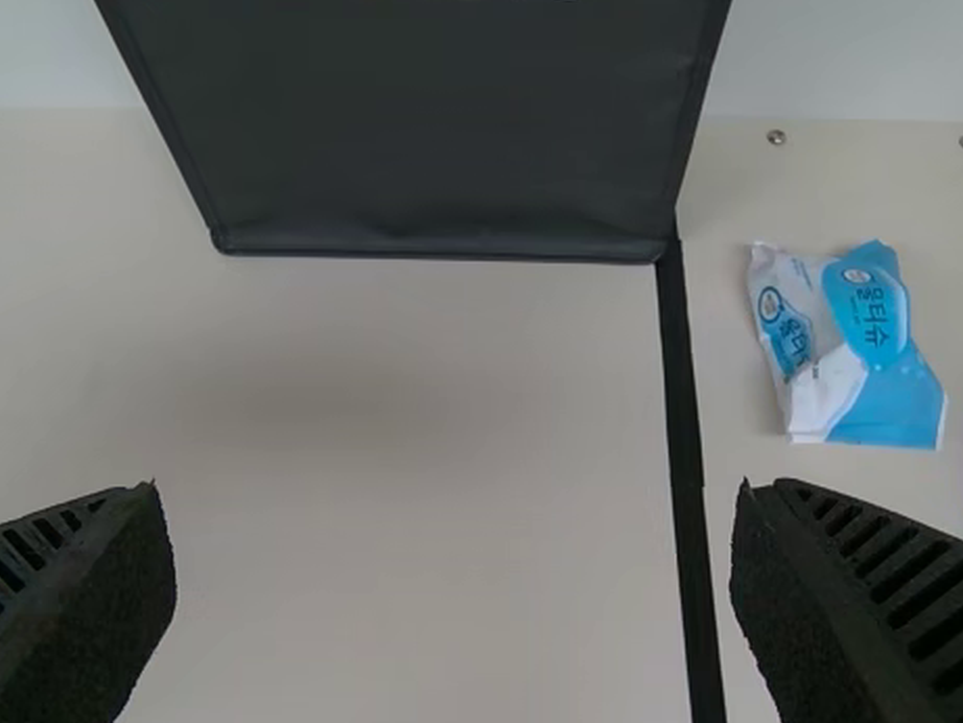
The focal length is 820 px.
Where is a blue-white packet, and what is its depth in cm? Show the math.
Position in the image: (855, 381)
Edge pixels: (770, 367), (909, 327)
Span in the image = √((909 − 770)² + (367 − 327)²) = 145 px
Physical span ≈ 7.9 cm
Depth = focal length × physical span ÷ span in the image = 820 × 7.9 ÷ 145 = 44.7 cm
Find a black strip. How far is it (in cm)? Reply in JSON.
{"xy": [679, 368], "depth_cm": 50.3}
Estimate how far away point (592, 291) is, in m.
0.526
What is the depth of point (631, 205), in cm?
49.7
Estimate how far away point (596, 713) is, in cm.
41.5
